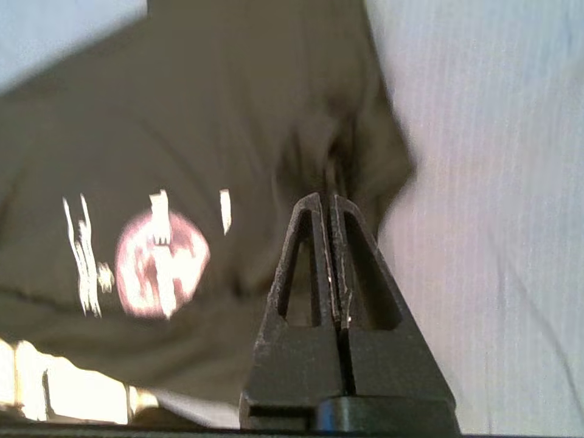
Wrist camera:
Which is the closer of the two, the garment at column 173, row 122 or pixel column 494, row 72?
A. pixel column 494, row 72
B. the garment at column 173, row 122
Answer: A
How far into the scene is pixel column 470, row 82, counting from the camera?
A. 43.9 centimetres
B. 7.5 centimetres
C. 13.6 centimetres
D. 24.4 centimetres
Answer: D
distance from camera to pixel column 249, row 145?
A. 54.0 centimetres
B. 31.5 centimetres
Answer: B
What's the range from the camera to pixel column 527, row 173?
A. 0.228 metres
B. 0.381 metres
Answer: A
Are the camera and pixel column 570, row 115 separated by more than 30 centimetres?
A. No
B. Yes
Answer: A
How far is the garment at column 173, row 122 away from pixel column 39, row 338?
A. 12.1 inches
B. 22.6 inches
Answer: A
